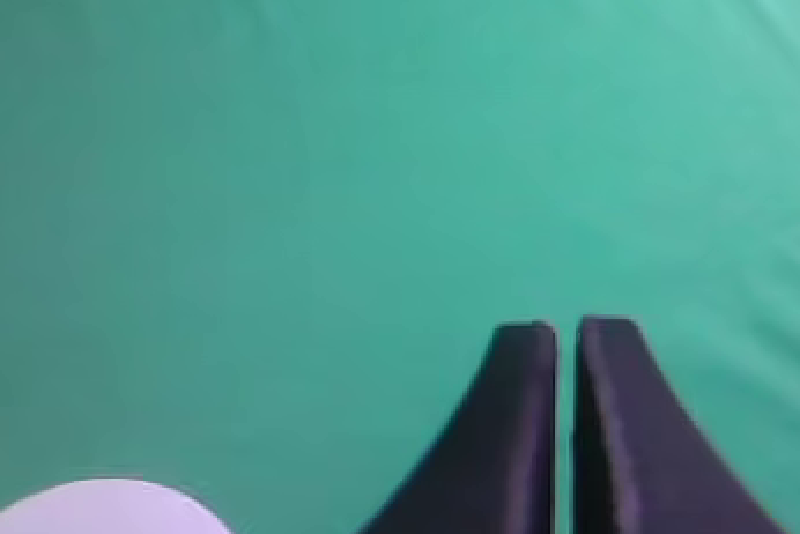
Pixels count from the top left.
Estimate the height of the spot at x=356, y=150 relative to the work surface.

0 mm

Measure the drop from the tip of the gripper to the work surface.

310 mm

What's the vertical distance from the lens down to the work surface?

427 mm

